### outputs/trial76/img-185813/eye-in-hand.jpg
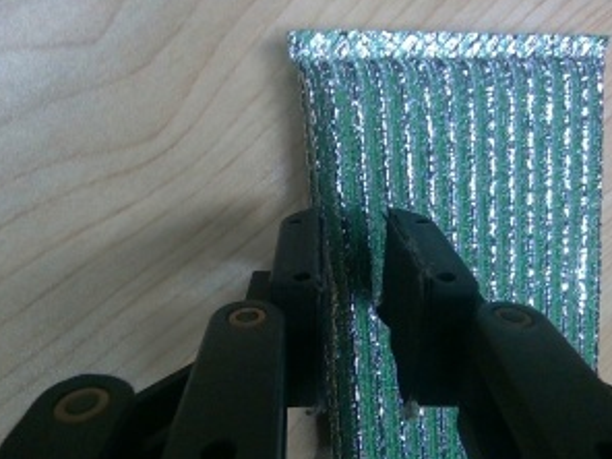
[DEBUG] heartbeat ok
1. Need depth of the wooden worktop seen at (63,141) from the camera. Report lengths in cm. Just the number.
10.6
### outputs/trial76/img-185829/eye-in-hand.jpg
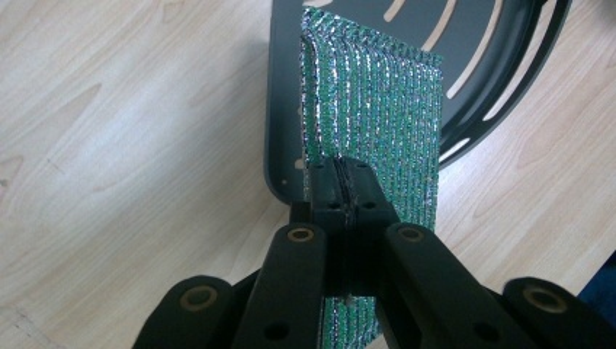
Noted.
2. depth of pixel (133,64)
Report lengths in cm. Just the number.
22.7
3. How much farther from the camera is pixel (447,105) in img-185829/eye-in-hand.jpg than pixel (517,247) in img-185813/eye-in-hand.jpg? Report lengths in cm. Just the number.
14.0
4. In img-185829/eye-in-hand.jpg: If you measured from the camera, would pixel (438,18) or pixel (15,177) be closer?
pixel (15,177)
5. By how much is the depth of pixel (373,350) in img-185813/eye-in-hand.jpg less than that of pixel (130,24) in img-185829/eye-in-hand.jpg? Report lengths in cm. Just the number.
12.1
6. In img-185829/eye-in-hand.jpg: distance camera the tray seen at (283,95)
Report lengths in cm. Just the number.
23.9
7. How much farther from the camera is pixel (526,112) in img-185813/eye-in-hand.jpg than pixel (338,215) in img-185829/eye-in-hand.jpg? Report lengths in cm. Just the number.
2.9
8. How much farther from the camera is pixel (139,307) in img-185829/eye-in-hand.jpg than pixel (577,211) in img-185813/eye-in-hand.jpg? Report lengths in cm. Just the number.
10.8
